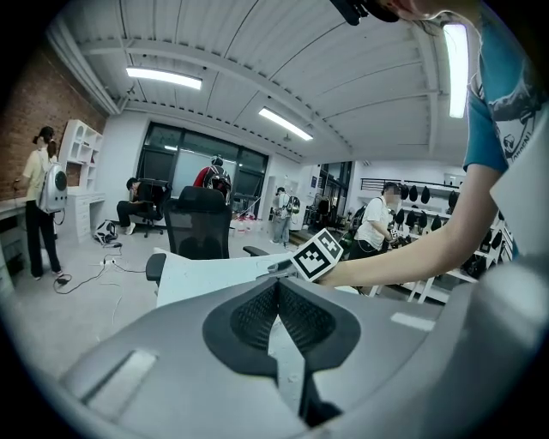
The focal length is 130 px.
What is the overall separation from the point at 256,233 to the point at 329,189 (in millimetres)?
3778

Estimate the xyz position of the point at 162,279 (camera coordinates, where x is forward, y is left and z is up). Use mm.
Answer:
(321, 378, -213)

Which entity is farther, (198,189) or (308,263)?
(198,189)

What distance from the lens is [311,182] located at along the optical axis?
16.211 feet

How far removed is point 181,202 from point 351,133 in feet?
10.450

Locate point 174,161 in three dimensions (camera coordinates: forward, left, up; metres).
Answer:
(2.574, 2.515, 1.332)

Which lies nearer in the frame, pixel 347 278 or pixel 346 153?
pixel 347 278

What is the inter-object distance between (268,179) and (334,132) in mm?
2144

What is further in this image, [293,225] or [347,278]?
[293,225]

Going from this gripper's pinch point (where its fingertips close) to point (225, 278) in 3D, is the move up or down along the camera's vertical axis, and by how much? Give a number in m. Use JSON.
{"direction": "down", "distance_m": 0.187}

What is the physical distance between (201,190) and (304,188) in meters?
4.306

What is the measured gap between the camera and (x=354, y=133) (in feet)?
7.307

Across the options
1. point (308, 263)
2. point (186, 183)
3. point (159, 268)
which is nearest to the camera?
point (308, 263)

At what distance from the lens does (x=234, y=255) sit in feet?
7.376

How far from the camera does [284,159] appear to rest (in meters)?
4.050

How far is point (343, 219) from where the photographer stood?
202.90 inches

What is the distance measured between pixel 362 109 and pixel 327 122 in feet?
2.463

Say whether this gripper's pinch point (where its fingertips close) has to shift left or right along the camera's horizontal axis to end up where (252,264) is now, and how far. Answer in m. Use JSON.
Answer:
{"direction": "left", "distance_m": 0.123}

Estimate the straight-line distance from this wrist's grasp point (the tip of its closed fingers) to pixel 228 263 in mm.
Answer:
527

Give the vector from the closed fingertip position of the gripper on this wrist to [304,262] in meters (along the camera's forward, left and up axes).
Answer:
(0.114, -0.044, -0.033)

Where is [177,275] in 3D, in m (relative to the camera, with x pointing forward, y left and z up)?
(0.369, 0.349, -0.215)

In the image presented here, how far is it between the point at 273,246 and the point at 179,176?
9.700 feet

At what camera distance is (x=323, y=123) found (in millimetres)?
2133

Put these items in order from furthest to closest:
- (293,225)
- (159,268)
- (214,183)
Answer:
(293,225), (214,183), (159,268)

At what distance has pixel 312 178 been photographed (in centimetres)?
493.9

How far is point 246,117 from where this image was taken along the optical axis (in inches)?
96.11

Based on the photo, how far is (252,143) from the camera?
10.784 feet
